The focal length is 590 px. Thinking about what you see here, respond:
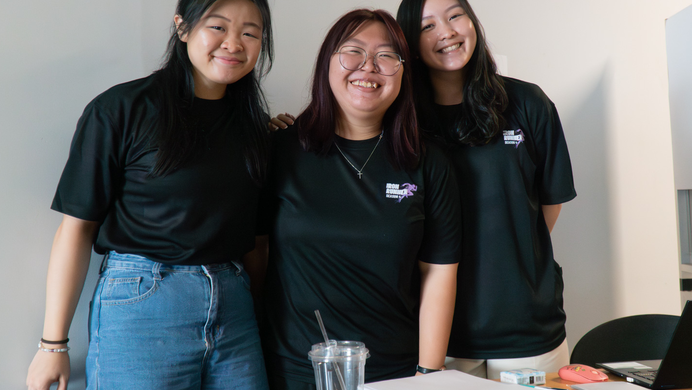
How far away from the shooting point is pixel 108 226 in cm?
151

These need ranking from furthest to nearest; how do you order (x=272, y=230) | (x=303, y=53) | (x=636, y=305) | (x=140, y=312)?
1. (x=636, y=305)
2. (x=303, y=53)
3. (x=272, y=230)
4. (x=140, y=312)

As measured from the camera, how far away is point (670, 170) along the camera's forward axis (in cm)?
296

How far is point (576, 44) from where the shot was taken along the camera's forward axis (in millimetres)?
2738

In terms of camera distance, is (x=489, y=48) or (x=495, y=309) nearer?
(x=495, y=309)

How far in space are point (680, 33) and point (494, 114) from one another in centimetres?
129

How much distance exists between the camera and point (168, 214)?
1.49 metres

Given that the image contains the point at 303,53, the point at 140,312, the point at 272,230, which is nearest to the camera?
the point at 140,312

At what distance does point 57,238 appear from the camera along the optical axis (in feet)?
4.93

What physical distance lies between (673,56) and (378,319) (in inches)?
76.3

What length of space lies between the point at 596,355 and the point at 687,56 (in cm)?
135

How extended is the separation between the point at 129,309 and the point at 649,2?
2.79m

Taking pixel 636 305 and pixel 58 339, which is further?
pixel 636 305

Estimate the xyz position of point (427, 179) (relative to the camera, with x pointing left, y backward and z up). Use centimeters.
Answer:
(-24, -177, 5)

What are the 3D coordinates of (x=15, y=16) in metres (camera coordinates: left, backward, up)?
(0.93, -1.62, 0.50)

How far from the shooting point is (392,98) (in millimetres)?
1711

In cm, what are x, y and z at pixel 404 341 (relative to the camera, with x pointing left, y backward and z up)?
(-16, -170, -41)

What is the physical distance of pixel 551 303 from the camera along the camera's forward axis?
1900mm

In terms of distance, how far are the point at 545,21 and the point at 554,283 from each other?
4.38 feet

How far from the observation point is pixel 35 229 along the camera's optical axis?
5.50ft

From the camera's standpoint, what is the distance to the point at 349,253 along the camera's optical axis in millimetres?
1658

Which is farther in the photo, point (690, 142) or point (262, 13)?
point (690, 142)

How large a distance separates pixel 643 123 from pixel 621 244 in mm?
603
